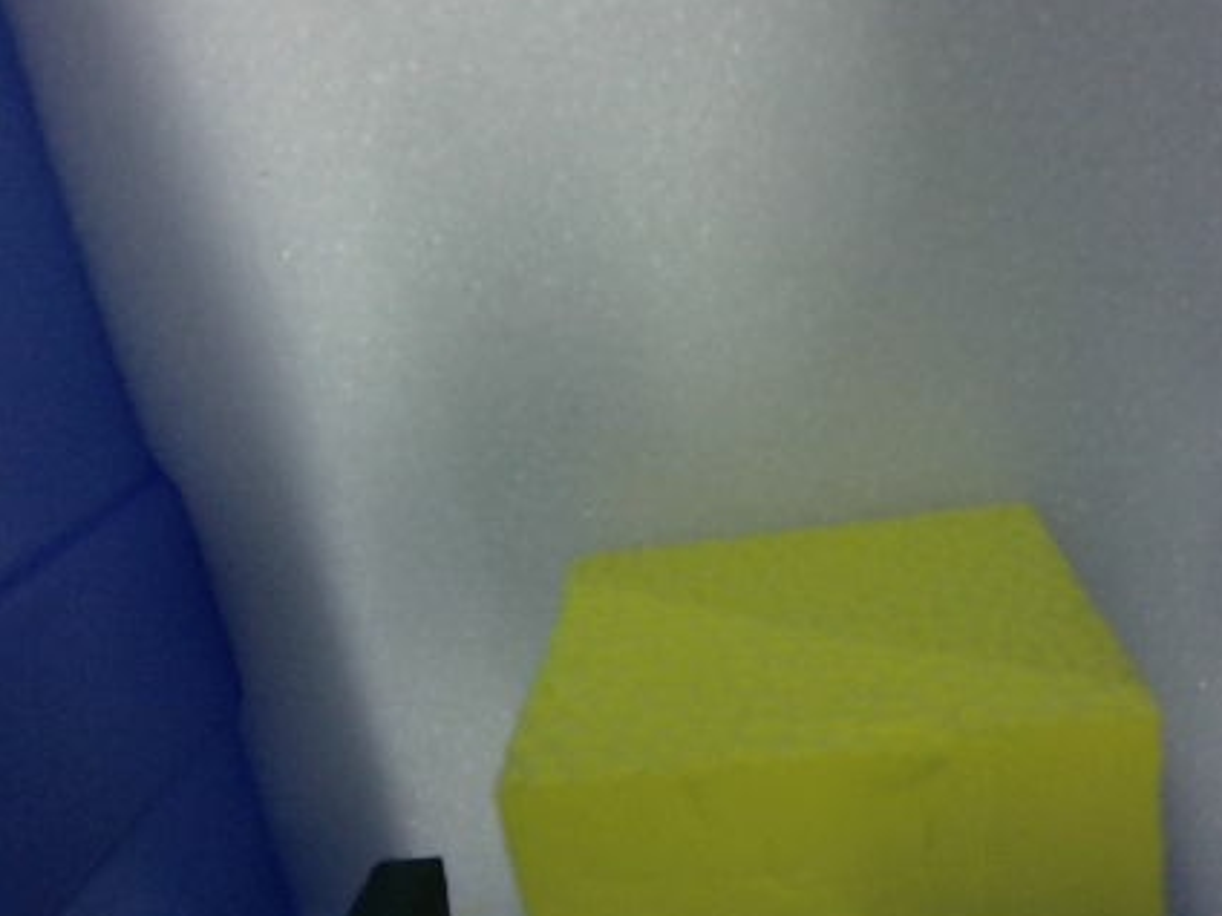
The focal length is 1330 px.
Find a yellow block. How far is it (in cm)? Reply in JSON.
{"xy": [828, 793], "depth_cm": 11.7}
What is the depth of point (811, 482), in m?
0.17
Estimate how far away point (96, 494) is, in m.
0.16
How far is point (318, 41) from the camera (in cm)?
16.0
